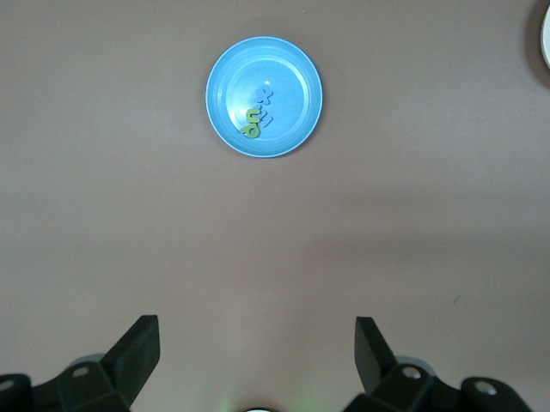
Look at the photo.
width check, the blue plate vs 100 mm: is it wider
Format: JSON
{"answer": true}
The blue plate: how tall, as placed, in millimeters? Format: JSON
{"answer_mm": 20}
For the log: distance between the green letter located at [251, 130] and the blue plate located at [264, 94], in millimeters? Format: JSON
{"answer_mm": 66}
